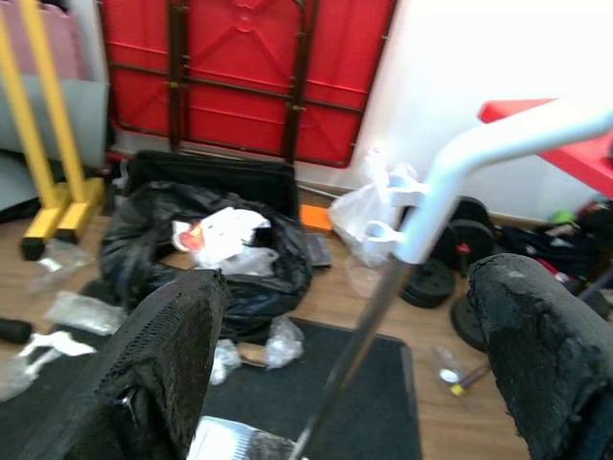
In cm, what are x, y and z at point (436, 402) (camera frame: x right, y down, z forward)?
(34.6, 47.0, 103.3)

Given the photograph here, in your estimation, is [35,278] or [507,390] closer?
[507,390]

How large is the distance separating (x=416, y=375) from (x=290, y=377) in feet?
1.168

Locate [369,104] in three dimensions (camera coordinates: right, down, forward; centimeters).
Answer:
(22.3, -42.9, 137.4)

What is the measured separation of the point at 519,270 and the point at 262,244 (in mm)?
1044

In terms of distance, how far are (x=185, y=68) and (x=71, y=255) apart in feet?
2.187

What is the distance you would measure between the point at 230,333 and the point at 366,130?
0.883 metres

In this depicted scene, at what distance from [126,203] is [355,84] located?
796 mm

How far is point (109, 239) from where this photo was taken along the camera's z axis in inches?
36.90

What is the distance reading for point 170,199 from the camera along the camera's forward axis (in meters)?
1.132

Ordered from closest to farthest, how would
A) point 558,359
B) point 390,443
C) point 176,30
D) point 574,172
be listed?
point 558,359 → point 574,172 → point 390,443 → point 176,30

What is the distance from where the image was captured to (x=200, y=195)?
1.138 m

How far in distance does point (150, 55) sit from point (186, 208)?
1.686ft

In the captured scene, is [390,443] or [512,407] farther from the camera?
[390,443]

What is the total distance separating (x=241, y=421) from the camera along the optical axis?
0.905 m

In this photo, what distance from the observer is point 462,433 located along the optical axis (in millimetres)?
982

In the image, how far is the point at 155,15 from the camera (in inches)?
45.56

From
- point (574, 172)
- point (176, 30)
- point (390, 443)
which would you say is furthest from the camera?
point (176, 30)

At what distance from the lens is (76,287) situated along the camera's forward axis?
109.6 cm

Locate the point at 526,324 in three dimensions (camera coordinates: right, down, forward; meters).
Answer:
(0.043, 0.019, 0.076)

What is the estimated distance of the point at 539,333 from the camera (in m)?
0.071

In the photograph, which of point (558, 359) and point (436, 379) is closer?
point (558, 359)

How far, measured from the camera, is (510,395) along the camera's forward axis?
0.266 feet
